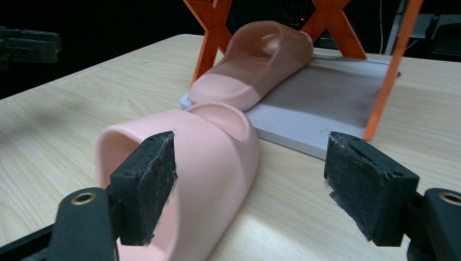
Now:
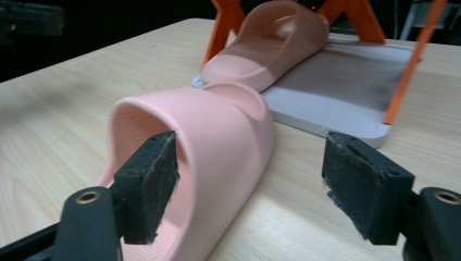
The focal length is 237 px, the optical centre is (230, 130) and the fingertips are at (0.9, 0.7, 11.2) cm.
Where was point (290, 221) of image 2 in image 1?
[274, 240]
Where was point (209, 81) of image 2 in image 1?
[196, 101]
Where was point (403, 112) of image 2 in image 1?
[382, 127]
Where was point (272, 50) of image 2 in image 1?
[258, 68]
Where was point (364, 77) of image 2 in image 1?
[346, 93]
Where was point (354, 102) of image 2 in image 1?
[336, 119]
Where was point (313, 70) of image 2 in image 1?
[298, 86]
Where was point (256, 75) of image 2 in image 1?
[241, 94]
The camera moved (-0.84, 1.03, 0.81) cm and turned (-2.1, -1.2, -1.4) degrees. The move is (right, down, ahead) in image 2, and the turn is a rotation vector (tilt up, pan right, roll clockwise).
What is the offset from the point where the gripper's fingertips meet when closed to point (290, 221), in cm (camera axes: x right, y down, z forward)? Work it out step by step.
Match in image 1: (274, 240)
Lens distortion: small
With the camera's turn undone = (274, 240) rotated by (2.1, 1.2, 1.4) degrees = (276, 231)
Disparity in x = 276 - 290 = -14 px
Pixels from centre = 276 - 230 = 46 px
Depth = (focal length · move right - pixels from centre · move ahead) / disparity = (237 · (-0.84) - 46 · 0.81) / (-14) = (-199.08 - 37.26) / (-14) = -236.34 / (-14) = 16.9 cm
Right of the camera = (x - centre x) · depth / focal length = (290 - 230) · 16.9 / 237 = 4.3 cm
Down from the camera = (y - centre y) · depth / focal length = (221 - 130) · 16.9 / 237 = 6.5 cm
From the fingertips = (right, down, depth) - fingertips = (4.3, 6.5, 16.9) - (0.9, 0.7, 11.2) = (3.4, 5.8, 5.7) cm
If I closed now, would that point be between the fingertips? no
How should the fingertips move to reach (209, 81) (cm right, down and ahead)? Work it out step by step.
Match in image 1: (196, 101)
Lens distortion: small
With the camera's turn undone = (196, 101) rotated by (2.1, 1.2, 1.4) degrees = (202, 91)
Disparity in y = 91 - 81 = 10 px
Pixels from centre = 91 - 130 = -39 px
Depth = (focal length · move down - pixels from centre · move ahead) / disparity = (237 · 1.03 - (-39) · 0.81) / 10 = (244.11 - (-31.59)) / 10 = 275.7 / 10 = 27.6 cm
Right of the camera = (x - centre x) · depth / focal length = (209 - 230) · 27.6 / 237 = -2.4 cm
Down from the camera = (y - centre y) · depth / focal length = (81 - 130) · 27.6 / 237 = -5.7 cm
From the fingertips = (right, down, depth) - fingertips = (-2.4, -5.7, 27.6) - (0.9, 0.7, 11.2) = (-3.3, -6.4, 16.4) cm
If I closed now, would that point be between the fingertips? no
